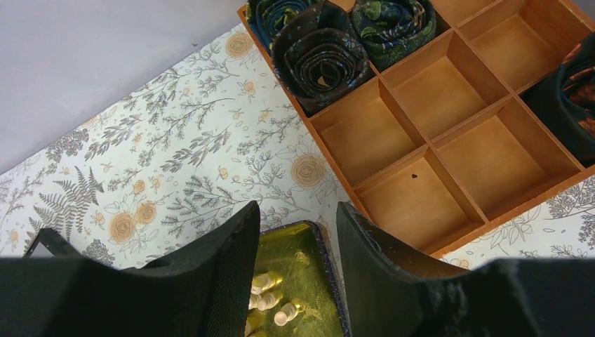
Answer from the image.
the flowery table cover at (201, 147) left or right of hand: left
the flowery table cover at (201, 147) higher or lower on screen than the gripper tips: higher
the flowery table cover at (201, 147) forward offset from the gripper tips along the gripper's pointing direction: 0.196 meters
